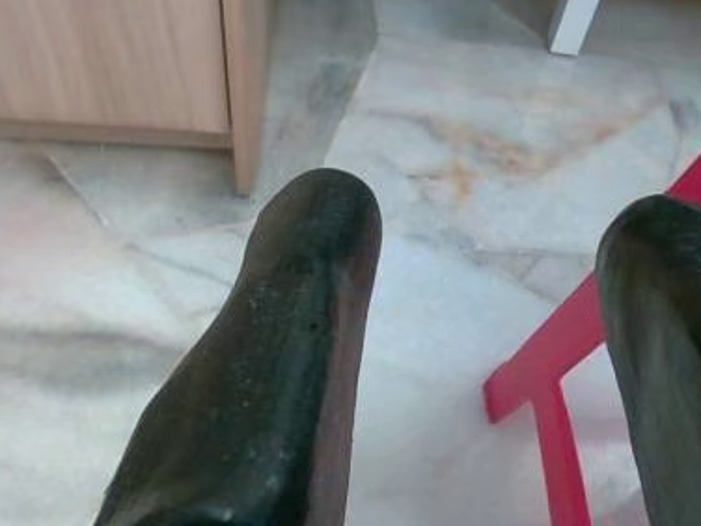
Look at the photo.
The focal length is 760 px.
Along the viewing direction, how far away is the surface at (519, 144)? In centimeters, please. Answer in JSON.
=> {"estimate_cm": 83.6}
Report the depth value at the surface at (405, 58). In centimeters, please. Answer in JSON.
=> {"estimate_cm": 89.7}
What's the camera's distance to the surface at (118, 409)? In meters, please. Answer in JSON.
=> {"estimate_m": 0.641}
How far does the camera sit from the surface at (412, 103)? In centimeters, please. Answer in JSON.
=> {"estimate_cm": 85.7}
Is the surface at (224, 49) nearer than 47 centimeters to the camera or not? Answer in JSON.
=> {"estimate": false}
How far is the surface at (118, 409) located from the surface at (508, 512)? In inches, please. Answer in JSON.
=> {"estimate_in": 12.7}
